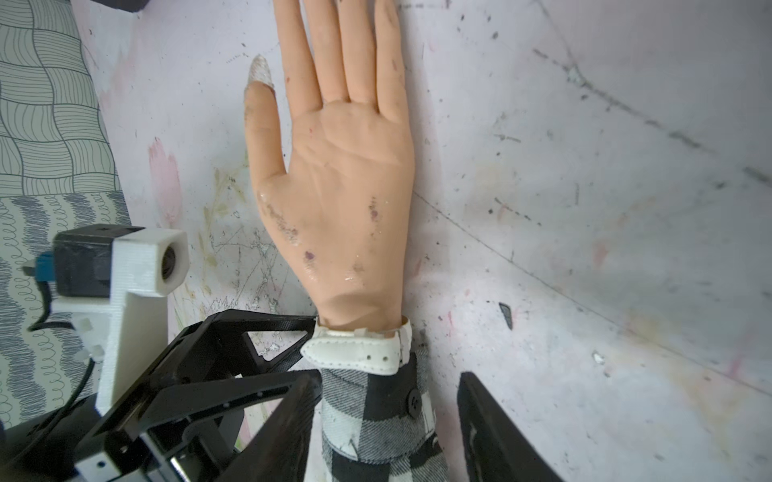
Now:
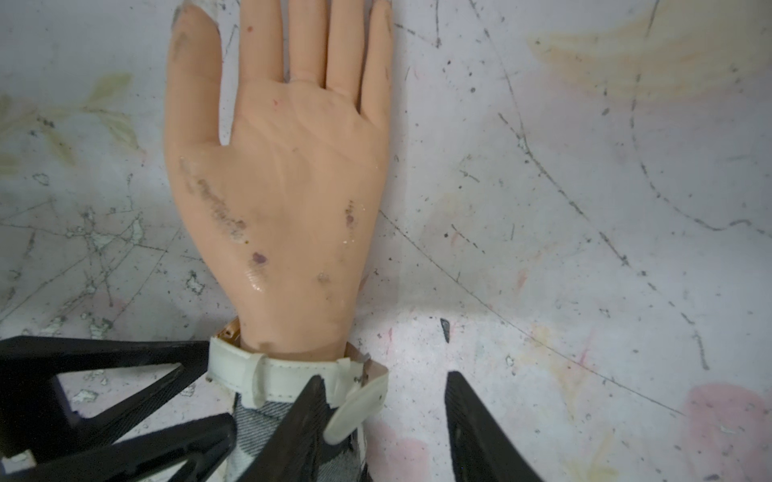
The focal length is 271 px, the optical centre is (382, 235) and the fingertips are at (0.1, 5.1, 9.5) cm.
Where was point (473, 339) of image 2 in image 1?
[542, 327]
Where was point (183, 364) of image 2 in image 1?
[308, 332]
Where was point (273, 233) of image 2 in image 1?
[316, 235]
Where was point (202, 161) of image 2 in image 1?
[268, 191]
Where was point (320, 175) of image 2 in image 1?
[346, 181]
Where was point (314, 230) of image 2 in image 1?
[346, 229]
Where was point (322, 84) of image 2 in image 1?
[347, 98]
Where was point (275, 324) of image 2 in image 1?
[329, 305]
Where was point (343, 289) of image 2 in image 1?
[376, 276]
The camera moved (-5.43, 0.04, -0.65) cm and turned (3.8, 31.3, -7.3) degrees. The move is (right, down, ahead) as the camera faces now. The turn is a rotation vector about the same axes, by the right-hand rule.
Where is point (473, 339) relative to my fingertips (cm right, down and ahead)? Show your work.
In image 1: (542, 327)
Lens distortion: small
With the camera's turn undone = (542, 327) rotated by (-3.8, -31.3, 7.3) degrees = (368, 343)
Disparity in x = 368 - 473 = -105 px
Pixels from centre = 368 - 382 = -14 px
Depth = (focal length * move right - pixels from centre * move ahead) / disparity = (271 * (-5.43) - (-14) * (-0.65)) / (-105) = (-1471.53 - 9.1) / (-105) = -1480.63 / (-105) = 14.1 cm
Right of the camera: about 4.7 cm
Down from the camera: about 5.0 cm
From the fingertips = (right, down, depth) - fingertips = (4.7, 5.0, 14.1) - (0.1, 5.1, 9.5) = (4.6, -0.1, 4.6) cm
Is that point where the fingertips would close? no
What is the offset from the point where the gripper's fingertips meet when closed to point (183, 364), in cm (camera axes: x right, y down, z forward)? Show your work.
In image 1: (308, 332)
Lens distortion: small
With the camera's turn undone = (308, 332) rotated by (-3.8, -31.3, 7.3) degrees = (66, 373)
Disparity in x = 66 - 183 = -117 px
Pixels from centre = 66 - 382 = -316 px
Depth = (focal length * move right - pixels from centre * move ahead) / disparity = (271 * (-5.43) - (-316) * (-0.65)) / (-117) = (-1471.53 - 205.4) / (-117) = -1676.93 / (-117) = 14.3 cm
Right of the camera: about -10.5 cm
Down from the camera: about 6.4 cm
From the fingertips = (right, down, depth) - fingertips = (-10.5, 6.4, 14.3) - (0.1, 5.1, 9.5) = (-10.6, 1.3, 4.8) cm
Is that point where the fingertips would close? no
